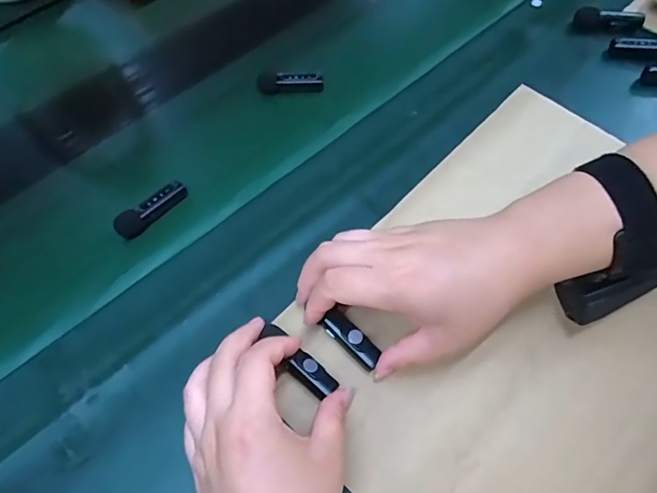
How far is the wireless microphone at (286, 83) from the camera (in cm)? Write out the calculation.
Opposite edges: (256, 83), (323, 83)
Physical span across the line of sight ≈ 6.5 cm
Apparent span = 323 − 256 = 67 px
Focal length ≈ 480 px
Distance = focal length × physical span ÷ apparent span = 480 × 6.5 ÷ 67 = 46.6 cm
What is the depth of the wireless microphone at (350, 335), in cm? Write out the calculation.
Opposite edges: (325, 313), (376, 364)
Physical span across the line of sight ≈ 4.9 cm
Apparent span = √((376 − 325)² + (364 − 313)²) = 72 px
Distance = focal length × physical span ÷ apparent span = 480 × 4.9 ÷ 72 = 32.7 cm
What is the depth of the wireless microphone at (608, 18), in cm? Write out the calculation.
Opposite edges: (572, 19), (645, 18)
Physical span across the line of sight ≈ 7.3 cm
Apparent span = √((645 − 572)² + (19 − 18)²) = 73 px
Distance = focal length × physical span ÷ apparent span = 480 × 7.3 ÷ 73 = 48.0 cm
